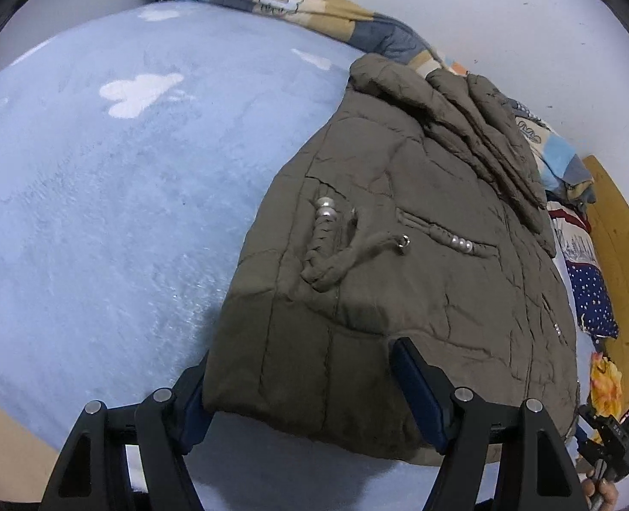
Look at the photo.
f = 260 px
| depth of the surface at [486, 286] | 18.6 centimeters |
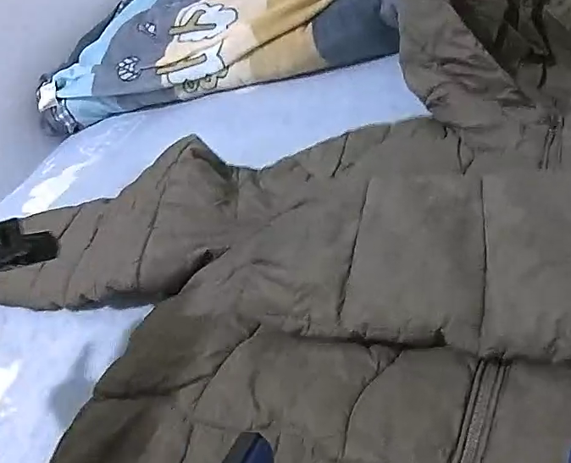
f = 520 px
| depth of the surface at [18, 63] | 91.3 centimeters |
